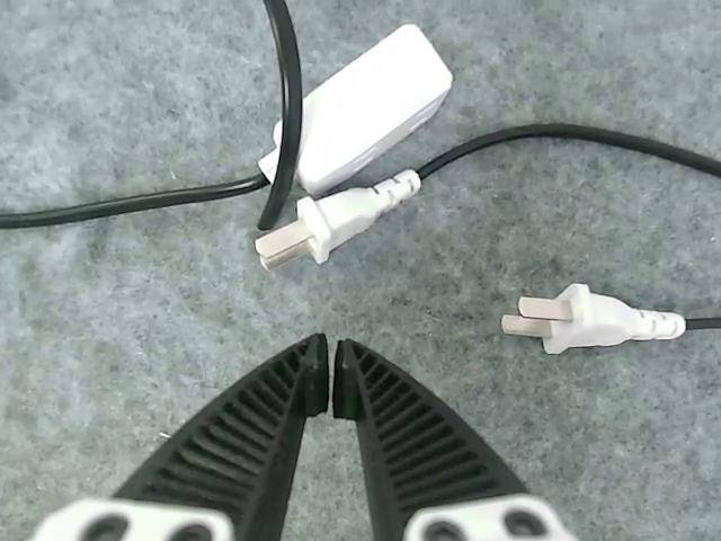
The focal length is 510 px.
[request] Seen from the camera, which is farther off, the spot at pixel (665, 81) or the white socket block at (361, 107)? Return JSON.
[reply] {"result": "spot at pixel (665, 81)"}
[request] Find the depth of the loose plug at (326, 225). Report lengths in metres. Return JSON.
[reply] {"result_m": 0.141}
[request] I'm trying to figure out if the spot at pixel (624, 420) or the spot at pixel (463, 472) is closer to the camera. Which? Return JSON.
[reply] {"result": "spot at pixel (463, 472)"}
